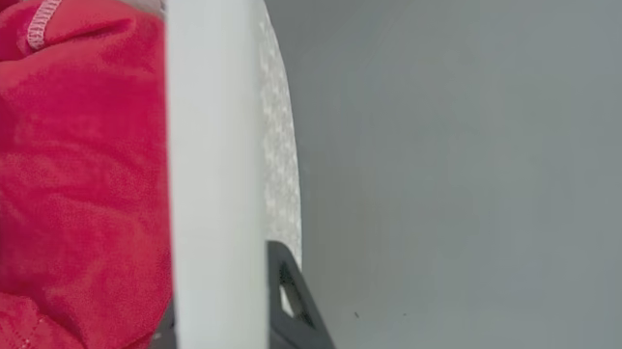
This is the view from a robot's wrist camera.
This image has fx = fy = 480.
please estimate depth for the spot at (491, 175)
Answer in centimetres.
22.2 centimetres
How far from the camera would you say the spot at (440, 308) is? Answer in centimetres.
20.8 centimetres
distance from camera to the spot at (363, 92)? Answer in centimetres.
23.4 centimetres
